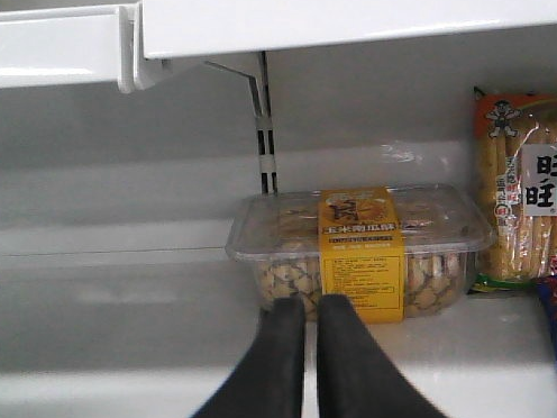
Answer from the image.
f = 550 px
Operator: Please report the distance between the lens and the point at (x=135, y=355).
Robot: 20.5 inches
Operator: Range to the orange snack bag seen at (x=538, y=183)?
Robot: 20.8 inches
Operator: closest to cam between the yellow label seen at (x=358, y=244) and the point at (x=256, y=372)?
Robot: The point at (x=256, y=372)
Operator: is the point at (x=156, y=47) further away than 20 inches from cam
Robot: No
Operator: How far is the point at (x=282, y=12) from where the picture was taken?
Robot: 8.6 inches
